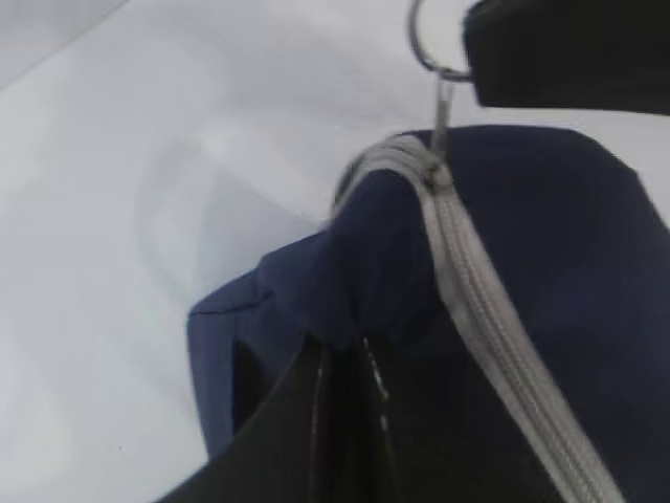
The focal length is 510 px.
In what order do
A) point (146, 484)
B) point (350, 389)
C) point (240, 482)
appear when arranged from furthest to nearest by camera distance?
point (146, 484) → point (350, 389) → point (240, 482)

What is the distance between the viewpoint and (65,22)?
1.288ft

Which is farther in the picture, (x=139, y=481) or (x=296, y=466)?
(x=139, y=481)

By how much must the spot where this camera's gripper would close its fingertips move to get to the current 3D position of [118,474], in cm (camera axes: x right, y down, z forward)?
(-13.4, 11.4, 19.6)

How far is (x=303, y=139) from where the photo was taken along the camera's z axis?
1.275ft

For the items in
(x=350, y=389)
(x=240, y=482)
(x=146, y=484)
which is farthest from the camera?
(x=146, y=484)

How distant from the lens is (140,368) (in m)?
0.334

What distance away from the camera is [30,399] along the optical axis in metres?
0.326

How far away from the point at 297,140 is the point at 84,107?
159 mm

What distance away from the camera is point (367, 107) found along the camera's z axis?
1.316 ft

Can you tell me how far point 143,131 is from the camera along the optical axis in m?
0.382

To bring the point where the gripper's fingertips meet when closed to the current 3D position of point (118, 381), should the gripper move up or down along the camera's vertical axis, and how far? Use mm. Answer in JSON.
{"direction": "down", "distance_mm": 63}

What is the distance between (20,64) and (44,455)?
0.275 m

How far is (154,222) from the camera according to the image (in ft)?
1.188

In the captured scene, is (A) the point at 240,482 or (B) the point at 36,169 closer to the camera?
(A) the point at 240,482

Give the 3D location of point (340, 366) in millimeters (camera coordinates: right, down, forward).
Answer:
(1, 26, 101)

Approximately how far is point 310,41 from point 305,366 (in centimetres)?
36.6

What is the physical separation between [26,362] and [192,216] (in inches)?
5.46

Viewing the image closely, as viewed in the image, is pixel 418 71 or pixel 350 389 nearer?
pixel 350 389

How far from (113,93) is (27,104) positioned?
61 mm

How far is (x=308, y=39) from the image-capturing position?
0.416 metres

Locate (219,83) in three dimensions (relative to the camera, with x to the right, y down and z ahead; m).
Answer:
(-0.089, -0.116, 0.398)

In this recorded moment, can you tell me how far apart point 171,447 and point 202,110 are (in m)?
0.236

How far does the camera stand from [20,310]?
34.3cm

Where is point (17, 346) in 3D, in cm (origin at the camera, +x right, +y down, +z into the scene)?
(-20.5, 7.2, 33.6)

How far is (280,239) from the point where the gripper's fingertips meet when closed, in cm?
24.8

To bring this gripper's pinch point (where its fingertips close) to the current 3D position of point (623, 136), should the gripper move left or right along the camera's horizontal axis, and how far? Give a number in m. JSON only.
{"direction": "right", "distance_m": 0.229}
